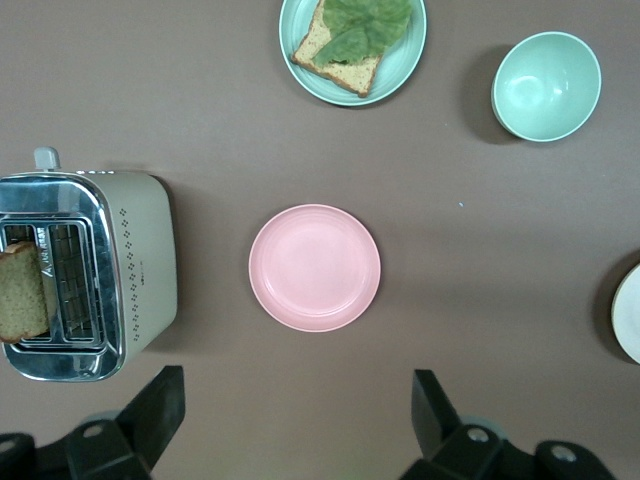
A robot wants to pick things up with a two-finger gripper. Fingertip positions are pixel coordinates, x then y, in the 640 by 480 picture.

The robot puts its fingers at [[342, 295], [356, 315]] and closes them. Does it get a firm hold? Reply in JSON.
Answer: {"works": false, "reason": "off_balance"}

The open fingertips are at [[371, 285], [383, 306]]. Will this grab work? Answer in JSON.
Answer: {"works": false, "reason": "slips"}

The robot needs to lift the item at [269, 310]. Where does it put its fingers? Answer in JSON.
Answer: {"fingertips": [[262, 310], [278, 297]]}

